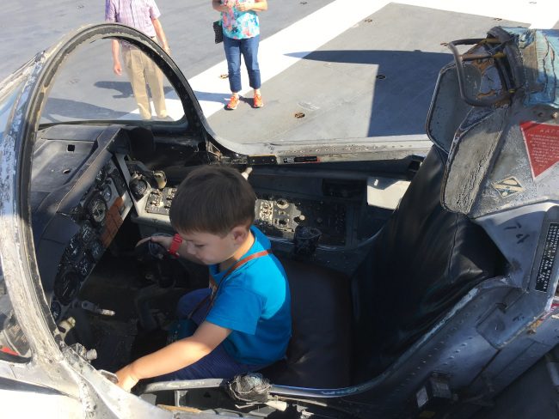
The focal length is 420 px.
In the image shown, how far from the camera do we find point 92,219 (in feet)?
5.74

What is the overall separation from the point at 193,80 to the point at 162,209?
301 cm

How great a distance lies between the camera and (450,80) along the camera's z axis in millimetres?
1310

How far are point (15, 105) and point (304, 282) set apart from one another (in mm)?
1204

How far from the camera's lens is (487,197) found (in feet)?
3.49

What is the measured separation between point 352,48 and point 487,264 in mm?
4742

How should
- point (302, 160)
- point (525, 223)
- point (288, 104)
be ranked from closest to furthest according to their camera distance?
point (525, 223), point (302, 160), point (288, 104)

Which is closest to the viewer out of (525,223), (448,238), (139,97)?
(525,223)

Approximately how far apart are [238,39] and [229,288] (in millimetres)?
3291

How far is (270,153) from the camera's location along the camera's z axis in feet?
7.43

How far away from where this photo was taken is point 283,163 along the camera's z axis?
7.46ft

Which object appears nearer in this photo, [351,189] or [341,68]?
[351,189]

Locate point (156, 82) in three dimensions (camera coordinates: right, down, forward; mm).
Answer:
(-878, -902, 3000)

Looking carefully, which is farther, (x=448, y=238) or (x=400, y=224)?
(x=400, y=224)

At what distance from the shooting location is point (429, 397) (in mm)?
1330

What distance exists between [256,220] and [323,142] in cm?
58

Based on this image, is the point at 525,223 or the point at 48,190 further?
the point at 48,190

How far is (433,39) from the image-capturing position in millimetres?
5453

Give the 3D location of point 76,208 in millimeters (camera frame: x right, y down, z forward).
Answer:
(-793, -5, 1650)

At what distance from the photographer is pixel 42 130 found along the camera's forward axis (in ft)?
6.57

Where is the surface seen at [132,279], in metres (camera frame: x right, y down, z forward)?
(-0.87, 0.41, 2.50)

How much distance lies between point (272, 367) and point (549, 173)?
107 centimetres

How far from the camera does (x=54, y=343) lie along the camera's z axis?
1064 millimetres
